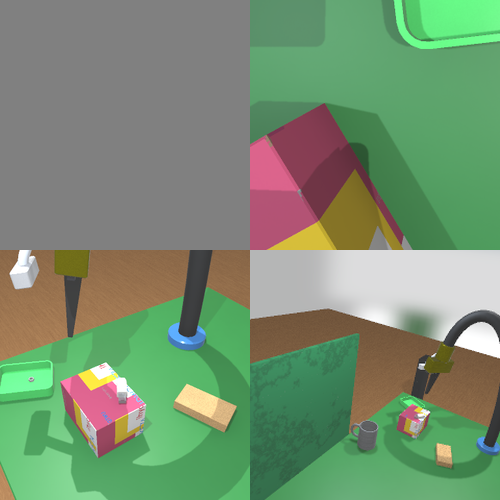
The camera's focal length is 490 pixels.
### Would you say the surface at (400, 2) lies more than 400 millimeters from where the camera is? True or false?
False.

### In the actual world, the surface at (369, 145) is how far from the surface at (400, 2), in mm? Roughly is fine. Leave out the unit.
71

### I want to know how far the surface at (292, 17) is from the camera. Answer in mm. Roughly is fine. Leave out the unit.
227

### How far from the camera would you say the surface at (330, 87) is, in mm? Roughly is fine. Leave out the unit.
231

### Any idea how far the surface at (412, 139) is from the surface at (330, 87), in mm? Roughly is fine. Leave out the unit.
45

